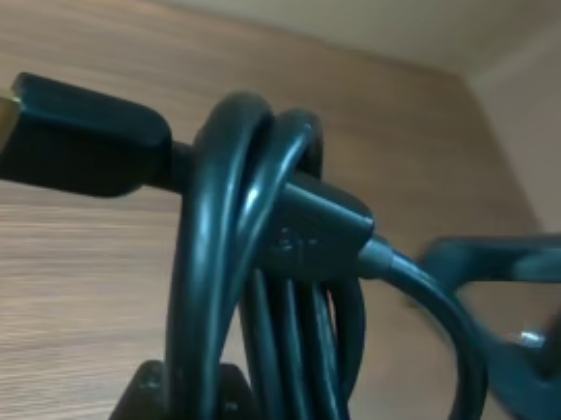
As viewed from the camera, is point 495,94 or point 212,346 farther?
point 495,94

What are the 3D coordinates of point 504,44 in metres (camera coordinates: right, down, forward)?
(0.305, -0.230, 0.958)

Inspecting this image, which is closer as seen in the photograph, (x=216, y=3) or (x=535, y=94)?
(x=216, y=3)

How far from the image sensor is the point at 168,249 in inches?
20.31

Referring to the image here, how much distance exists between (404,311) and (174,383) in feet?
2.001

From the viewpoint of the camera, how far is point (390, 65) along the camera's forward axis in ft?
2.919

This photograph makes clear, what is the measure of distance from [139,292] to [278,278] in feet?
1.244

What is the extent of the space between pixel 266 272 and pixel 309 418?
28 mm

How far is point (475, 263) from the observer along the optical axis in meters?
0.161

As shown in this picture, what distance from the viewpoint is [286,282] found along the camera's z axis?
0.120m

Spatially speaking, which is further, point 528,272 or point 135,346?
point 135,346

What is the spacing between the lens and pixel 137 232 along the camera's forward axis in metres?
0.503

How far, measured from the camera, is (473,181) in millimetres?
883

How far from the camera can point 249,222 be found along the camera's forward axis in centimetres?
9.0

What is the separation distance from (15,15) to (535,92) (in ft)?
2.366

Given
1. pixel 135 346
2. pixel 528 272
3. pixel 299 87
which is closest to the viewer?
pixel 528 272

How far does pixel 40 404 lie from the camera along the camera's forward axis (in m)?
0.398

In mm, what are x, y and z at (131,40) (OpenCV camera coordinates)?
(-137, -155, 595)

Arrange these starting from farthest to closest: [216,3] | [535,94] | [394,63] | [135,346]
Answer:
[535,94]
[394,63]
[216,3]
[135,346]

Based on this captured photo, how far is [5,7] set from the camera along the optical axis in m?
0.515

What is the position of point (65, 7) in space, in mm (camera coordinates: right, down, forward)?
(-189, -178, 559)

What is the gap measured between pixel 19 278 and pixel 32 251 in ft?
0.072

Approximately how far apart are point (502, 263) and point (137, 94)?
45.7 centimetres
